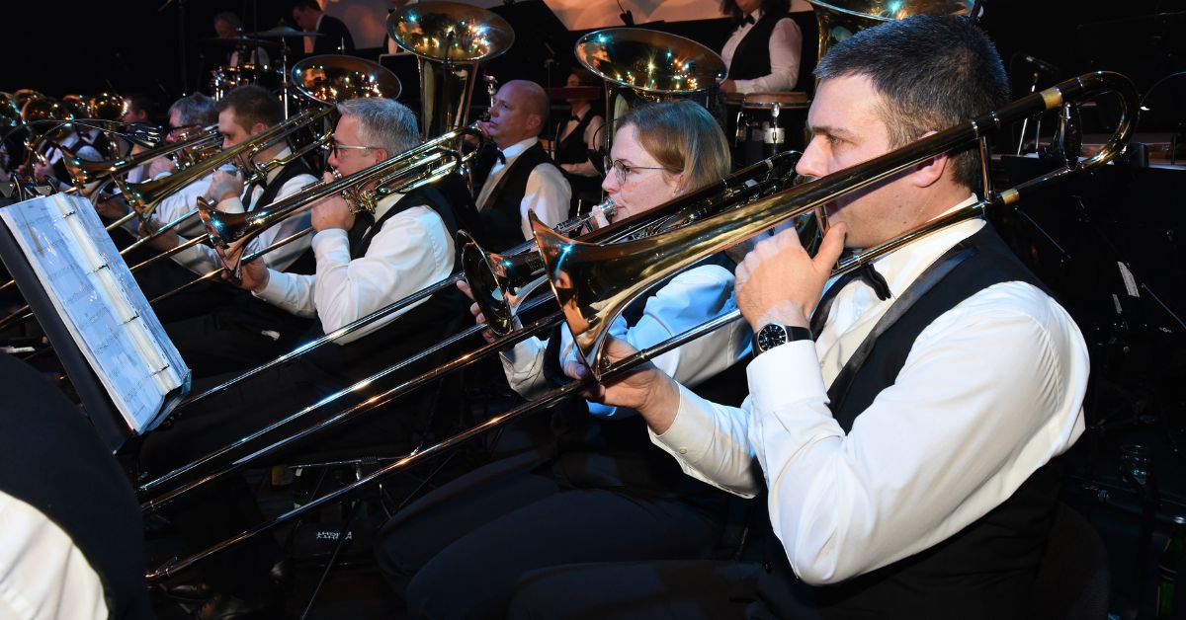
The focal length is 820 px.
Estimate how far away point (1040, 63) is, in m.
3.891
